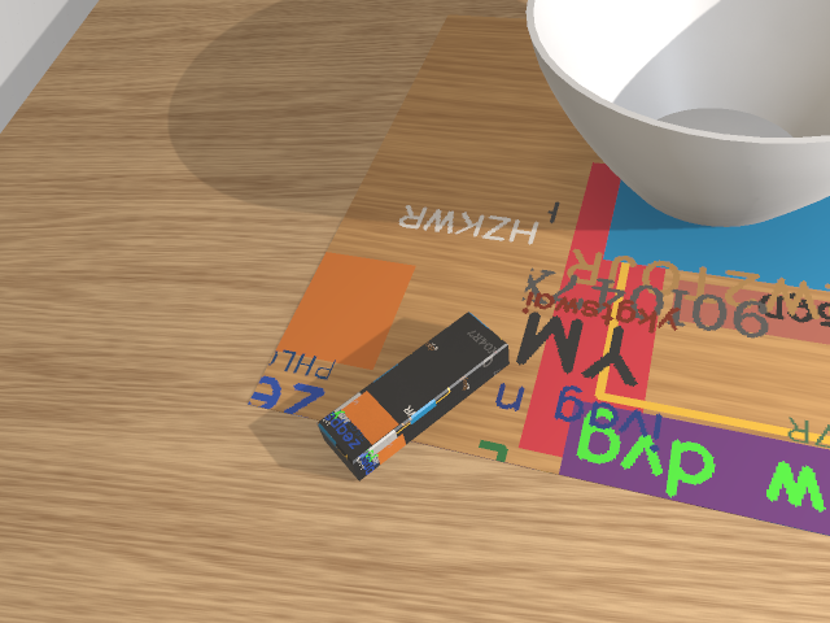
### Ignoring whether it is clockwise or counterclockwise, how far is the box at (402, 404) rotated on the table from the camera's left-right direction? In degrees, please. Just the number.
39

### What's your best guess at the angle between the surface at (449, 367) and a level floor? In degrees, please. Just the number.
0

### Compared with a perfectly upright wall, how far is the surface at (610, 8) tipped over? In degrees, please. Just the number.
27

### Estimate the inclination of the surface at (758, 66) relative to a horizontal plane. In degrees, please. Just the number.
55

